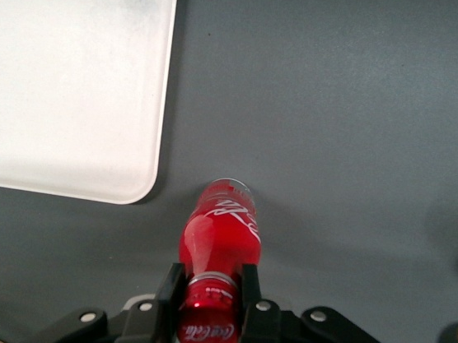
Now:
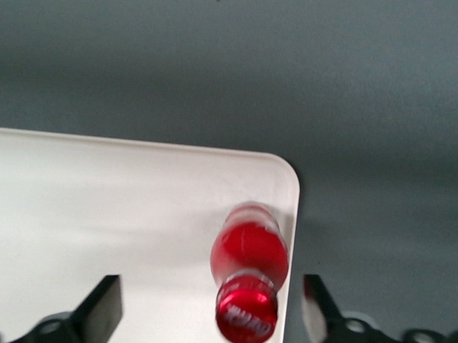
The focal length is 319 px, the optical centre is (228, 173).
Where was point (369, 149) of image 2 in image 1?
out of view
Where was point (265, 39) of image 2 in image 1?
out of view
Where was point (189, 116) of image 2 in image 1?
out of view
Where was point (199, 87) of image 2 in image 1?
out of view
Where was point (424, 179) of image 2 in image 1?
out of view
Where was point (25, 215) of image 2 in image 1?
out of view
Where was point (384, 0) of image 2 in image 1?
out of view
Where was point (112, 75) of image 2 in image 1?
out of view
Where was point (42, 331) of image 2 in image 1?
on the gripper
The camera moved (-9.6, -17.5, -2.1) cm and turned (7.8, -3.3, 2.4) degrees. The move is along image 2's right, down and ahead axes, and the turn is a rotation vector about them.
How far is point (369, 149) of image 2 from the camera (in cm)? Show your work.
In image 1: out of view, so can't triangulate
Estimated depth ≈ 31.0 cm
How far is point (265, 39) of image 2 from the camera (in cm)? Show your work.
In image 1: out of view, so can't triangulate
Estimated depth ≈ 31.3 cm
